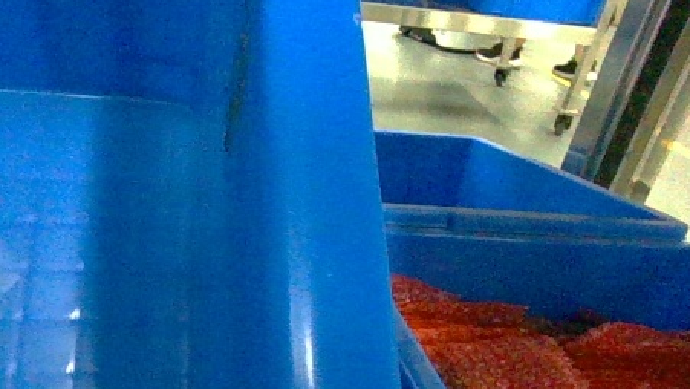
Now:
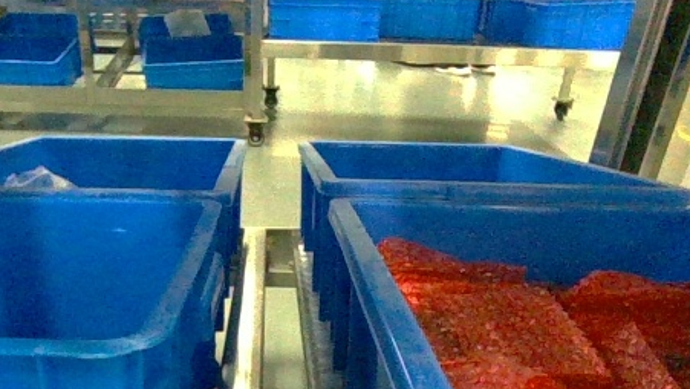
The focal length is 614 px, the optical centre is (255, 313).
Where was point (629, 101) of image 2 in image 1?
[609, 109]
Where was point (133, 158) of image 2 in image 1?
hidden
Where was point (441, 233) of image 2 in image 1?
[440, 265]
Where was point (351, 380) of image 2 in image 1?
out of view
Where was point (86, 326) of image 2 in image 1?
hidden
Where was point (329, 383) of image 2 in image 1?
out of view
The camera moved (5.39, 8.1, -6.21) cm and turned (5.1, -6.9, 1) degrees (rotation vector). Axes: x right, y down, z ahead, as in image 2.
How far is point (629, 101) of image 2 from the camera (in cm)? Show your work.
In image 1: (609, 109)
Lens distortion: small
Without the rotation = (609, 109) rotated by (-5.1, 6.9, -1) degrees = (700, 147)
Shift in x = 700 − 629 = 71 px
Pixels from centre = 700 − 255 = 445 px
Depth = (focal length × move right − pixels from centre × move ahead) / shift = (614 × 5.39 − 445 × (-6.21)) / 71 = (3309.46 − (-2763.45)) / 71 = 6072.91 / 71 = 85.5 cm
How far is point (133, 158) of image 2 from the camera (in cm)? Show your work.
In image 1: hidden, so can't triangulate
Depth ≈ 100.3 cm
